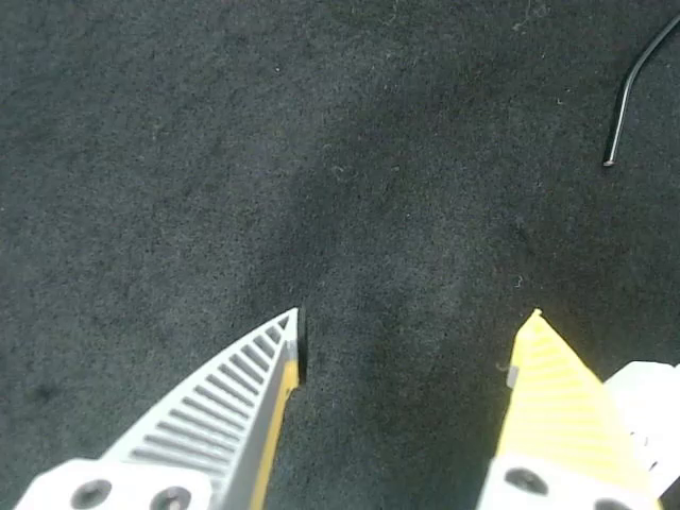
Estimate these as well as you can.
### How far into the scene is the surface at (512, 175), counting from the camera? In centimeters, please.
18.4

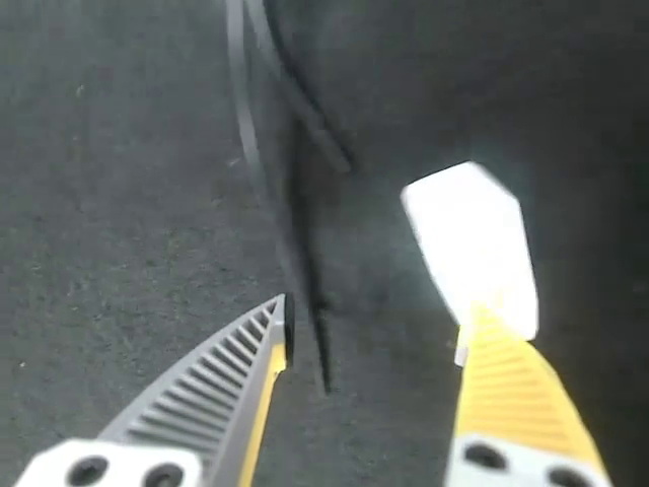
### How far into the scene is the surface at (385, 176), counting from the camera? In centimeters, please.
14.0

